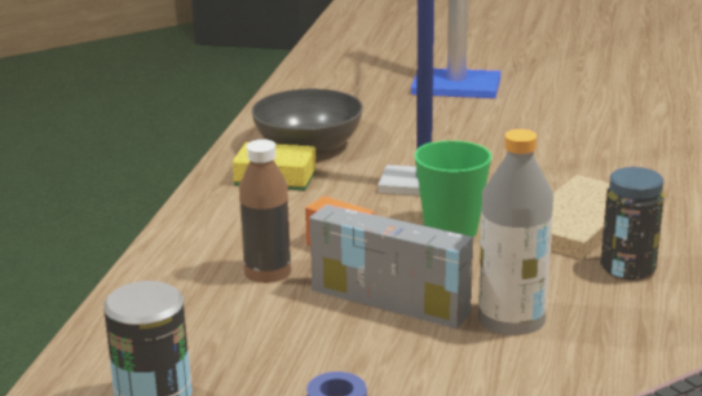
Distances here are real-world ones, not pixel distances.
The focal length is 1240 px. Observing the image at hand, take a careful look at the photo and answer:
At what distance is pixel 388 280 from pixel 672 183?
1.569 ft

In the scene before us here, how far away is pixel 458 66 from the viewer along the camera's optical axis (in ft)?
6.16

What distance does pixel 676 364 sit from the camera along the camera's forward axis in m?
1.22

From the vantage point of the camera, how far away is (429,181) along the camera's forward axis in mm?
1418

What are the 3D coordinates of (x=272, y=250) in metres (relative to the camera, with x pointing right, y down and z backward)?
(-0.087, 0.057, -1.354)

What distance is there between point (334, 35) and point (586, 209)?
31.44 inches

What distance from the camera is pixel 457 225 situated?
1439 millimetres

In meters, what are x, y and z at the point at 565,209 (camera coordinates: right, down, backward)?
(0.252, 0.013, -1.474)

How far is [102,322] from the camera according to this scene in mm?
1299

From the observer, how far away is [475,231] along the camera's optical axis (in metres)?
1.46

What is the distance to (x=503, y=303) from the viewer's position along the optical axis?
4.113 ft

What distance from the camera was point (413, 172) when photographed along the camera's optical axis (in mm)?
1594

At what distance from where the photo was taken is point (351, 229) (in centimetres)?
129.3

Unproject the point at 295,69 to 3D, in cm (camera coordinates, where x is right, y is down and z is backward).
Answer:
(-9.0, -20.8, -200.0)
